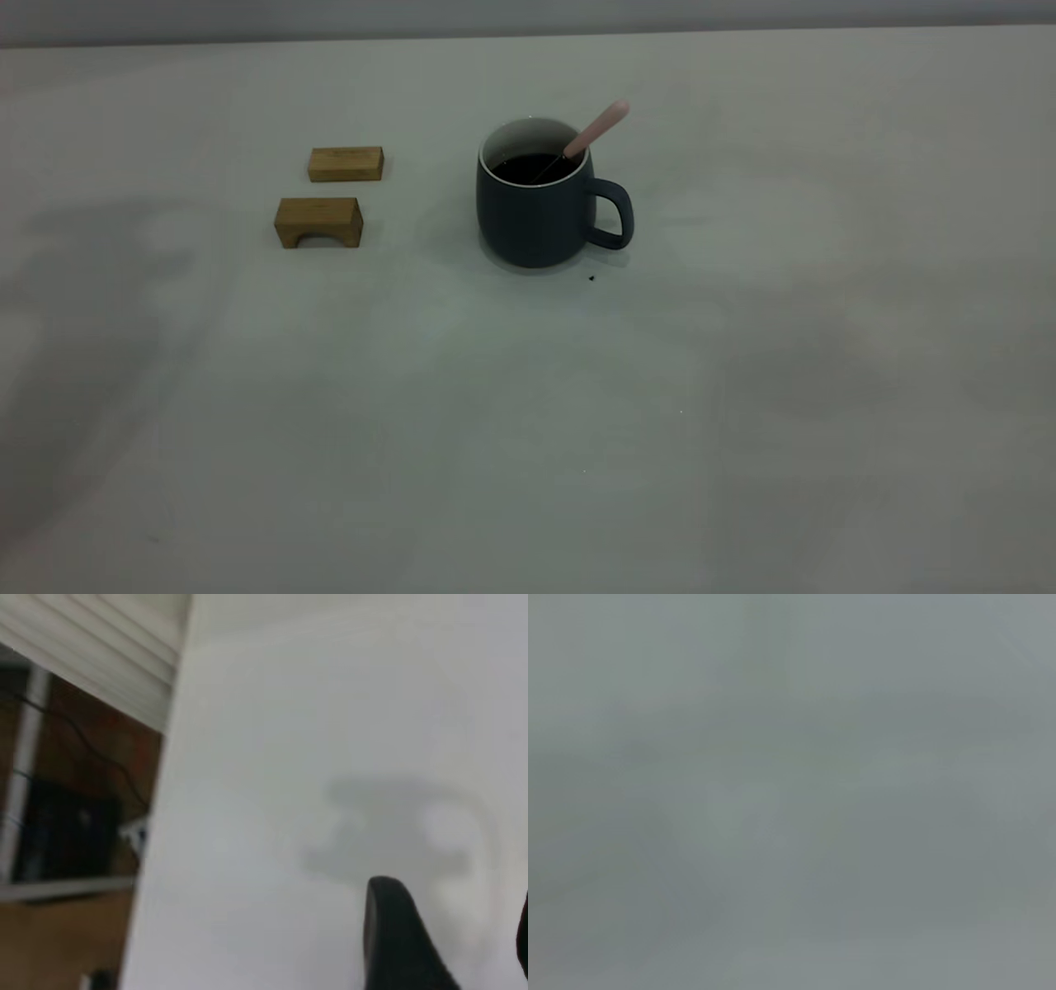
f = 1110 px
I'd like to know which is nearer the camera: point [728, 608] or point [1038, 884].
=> Point [1038, 884] is closer to the camera.
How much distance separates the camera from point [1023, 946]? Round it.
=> The camera is 50 cm from point [1023, 946].
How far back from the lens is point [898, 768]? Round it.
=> About 54 cm.
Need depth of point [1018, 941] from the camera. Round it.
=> Roughly 50 cm.
